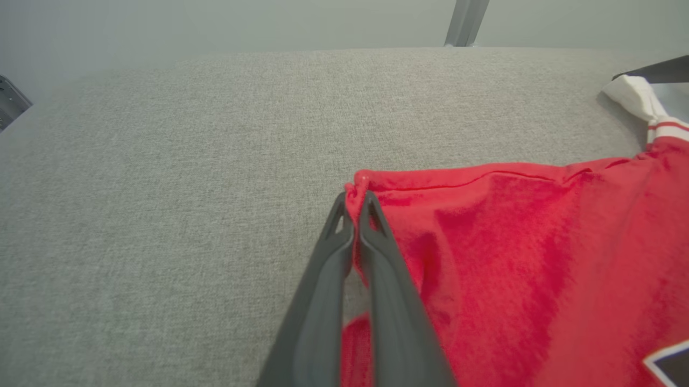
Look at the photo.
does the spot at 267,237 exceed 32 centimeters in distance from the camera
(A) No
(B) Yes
A
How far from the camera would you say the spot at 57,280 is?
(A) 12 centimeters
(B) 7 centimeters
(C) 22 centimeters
A
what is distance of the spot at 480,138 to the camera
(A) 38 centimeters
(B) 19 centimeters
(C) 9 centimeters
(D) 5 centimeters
B
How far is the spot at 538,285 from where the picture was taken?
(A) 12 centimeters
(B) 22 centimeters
A
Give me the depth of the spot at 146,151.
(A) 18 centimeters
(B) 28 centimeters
A
